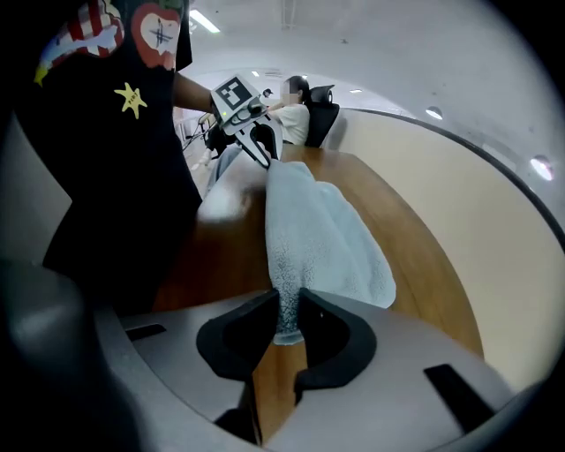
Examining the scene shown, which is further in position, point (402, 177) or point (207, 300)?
point (402, 177)

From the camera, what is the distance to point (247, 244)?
191 mm

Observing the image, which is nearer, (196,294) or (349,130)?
(196,294)

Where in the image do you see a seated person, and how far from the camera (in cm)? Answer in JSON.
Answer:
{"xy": [296, 116], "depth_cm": 77.8}

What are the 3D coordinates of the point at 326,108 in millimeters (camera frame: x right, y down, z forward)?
(273, -824, 745)

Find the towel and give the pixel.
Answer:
[313,232]

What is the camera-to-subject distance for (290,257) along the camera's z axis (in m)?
0.127

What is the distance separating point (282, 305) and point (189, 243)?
171mm

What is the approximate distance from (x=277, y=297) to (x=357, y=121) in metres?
0.938

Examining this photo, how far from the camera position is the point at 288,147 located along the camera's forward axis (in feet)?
1.962

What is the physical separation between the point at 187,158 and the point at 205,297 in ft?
9.910

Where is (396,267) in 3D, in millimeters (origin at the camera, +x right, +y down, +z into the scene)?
(193, 77, 190)

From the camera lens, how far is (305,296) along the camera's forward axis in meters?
0.091

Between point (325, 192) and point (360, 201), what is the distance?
0.371 feet

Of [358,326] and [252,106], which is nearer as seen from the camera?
[358,326]

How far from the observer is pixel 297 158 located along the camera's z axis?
1.611ft

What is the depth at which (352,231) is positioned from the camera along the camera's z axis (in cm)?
20.5

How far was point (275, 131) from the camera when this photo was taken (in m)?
0.251

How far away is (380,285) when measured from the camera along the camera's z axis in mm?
147
